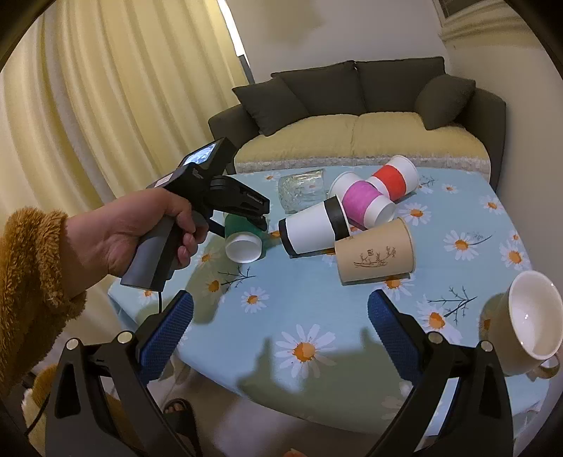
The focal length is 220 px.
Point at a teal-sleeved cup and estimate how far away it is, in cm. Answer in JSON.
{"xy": [243, 237], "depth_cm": 30.3}
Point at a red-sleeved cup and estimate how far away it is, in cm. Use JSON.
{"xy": [396, 180], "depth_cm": 31.6}
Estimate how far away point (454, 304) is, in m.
0.180
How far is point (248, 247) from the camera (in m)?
0.313
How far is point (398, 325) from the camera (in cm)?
7.7
